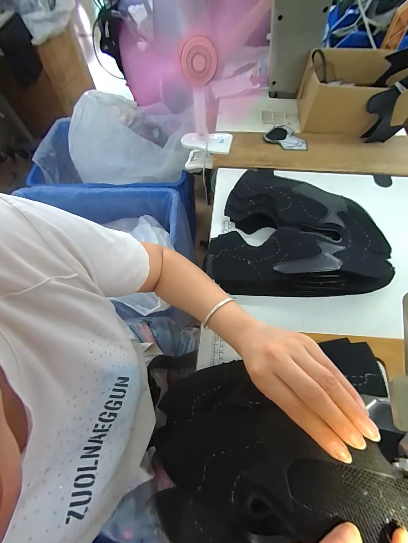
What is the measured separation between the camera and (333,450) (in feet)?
0.632

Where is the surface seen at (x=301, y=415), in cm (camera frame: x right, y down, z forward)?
(8.3, 12.3, 20.3)

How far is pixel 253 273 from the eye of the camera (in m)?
0.434

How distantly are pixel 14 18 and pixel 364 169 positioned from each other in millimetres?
1893

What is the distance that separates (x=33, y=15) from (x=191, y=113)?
1.168 meters

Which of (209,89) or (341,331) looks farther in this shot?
(209,89)

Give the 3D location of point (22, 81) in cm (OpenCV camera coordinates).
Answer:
(-103.1, -108.2, 134.7)

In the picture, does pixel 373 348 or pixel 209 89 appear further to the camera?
pixel 209 89

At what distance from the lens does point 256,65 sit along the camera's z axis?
0.870 metres

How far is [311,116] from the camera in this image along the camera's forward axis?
2.145ft

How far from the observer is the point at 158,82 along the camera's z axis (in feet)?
3.713

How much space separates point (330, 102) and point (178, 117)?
0.683 meters

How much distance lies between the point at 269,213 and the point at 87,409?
433 mm

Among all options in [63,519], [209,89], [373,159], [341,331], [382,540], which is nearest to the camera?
[382,540]

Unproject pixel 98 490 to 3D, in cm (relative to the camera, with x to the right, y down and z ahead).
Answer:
(-11.0, 22.8, 24.6)

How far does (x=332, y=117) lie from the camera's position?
25.32 inches

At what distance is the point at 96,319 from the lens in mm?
264

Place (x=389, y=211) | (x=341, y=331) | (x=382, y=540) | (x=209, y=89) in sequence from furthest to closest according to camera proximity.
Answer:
(x=209, y=89), (x=389, y=211), (x=341, y=331), (x=382, y=540)

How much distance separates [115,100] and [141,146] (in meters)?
0.296

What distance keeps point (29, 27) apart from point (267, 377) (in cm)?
212.4

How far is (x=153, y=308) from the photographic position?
613mm

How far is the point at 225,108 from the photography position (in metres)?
0.776

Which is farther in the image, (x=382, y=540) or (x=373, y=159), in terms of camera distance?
(x=373, y=159)
